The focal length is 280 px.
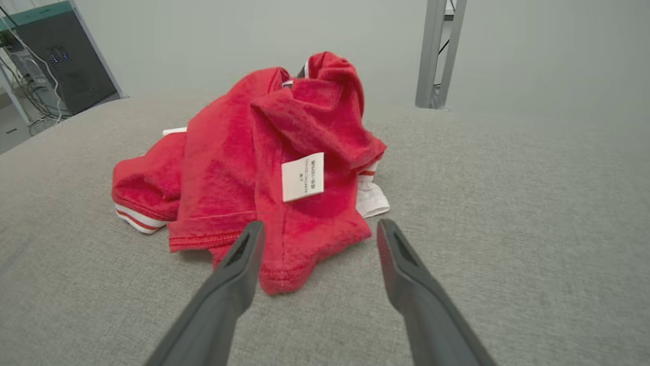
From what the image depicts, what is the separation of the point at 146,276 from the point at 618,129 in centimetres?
48.8

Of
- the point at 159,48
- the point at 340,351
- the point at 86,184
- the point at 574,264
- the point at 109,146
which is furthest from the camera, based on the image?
the point at 159,48

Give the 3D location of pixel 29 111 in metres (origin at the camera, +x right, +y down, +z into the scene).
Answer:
(-1.646, -0.404, 1.465)

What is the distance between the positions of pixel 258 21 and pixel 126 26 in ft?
1.408

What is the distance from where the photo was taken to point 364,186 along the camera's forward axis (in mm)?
226

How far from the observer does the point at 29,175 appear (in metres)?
0.323

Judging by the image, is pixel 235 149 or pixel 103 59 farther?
pixel 103 59

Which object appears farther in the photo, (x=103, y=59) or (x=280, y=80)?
(x=103, y=59)

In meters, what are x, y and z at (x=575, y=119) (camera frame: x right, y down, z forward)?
(0.512, -0.131, 0.577)

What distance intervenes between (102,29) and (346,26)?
0.747 meters

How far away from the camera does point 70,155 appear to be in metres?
0.349

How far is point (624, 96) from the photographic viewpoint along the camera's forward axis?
0.522 meters

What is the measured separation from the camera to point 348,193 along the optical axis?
0.612 feet

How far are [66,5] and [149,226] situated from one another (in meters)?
1.940

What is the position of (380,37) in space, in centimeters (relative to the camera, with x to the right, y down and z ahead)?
(11.5, -30.4, 60.8)

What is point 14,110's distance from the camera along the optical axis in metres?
1.706

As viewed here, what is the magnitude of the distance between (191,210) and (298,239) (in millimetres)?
77

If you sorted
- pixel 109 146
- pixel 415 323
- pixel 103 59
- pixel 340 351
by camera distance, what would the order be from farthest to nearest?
pixel 103 59 > pixel 109 146 > pixel 340 351 > pixel 415 323

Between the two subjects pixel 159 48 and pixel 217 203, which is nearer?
pixel 217 203

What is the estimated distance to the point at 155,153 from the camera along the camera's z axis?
232 mm

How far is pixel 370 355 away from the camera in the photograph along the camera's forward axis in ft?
0.467

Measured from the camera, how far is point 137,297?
180 millimetres

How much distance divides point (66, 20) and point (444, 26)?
6.099ft
